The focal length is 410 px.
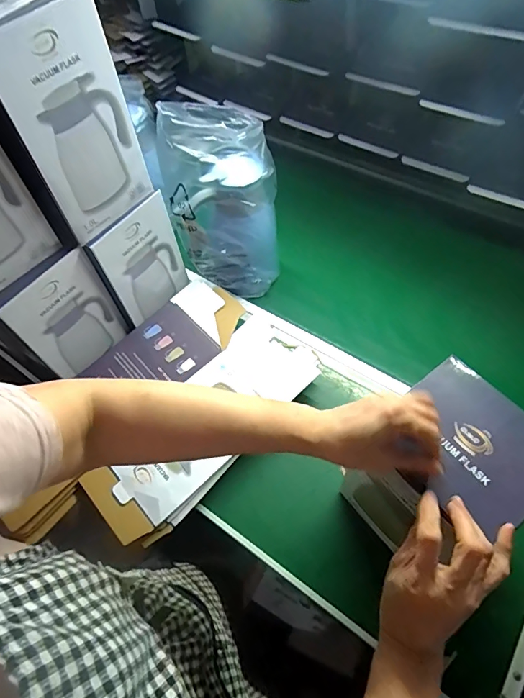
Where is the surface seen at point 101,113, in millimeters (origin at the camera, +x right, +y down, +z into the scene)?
(-205, -302, 530)

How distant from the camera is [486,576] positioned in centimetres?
34.3

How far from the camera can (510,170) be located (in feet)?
2.655

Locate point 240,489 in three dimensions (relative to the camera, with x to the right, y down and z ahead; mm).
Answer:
(-34, 227, 667)

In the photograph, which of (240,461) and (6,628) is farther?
(240,461)

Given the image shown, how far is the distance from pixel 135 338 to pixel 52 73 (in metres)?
0.418

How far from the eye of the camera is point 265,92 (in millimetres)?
995

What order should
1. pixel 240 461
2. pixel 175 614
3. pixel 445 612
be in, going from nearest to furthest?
pixel 445 612 → pixel 175 614 → pixel 240 461

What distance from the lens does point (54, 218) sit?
0.571m

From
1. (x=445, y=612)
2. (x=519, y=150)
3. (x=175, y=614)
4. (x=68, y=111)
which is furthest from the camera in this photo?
(x=519, y=150)

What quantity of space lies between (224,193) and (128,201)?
167mm

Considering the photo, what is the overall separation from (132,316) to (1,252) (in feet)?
0.846

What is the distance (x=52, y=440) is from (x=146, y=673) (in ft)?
0.547

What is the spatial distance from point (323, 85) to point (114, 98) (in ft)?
2.005

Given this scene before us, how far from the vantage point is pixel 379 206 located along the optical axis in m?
0.971

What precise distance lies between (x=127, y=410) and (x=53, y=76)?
38.6 cm

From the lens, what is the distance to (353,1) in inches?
28.17

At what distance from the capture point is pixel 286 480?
0.665 m

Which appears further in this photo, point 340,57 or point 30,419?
point 340,57

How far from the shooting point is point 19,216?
1.770 ft

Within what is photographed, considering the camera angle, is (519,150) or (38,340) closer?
(38,340)

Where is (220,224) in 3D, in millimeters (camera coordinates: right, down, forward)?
(-77, -231, 765)

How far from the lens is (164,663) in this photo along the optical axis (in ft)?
0.935
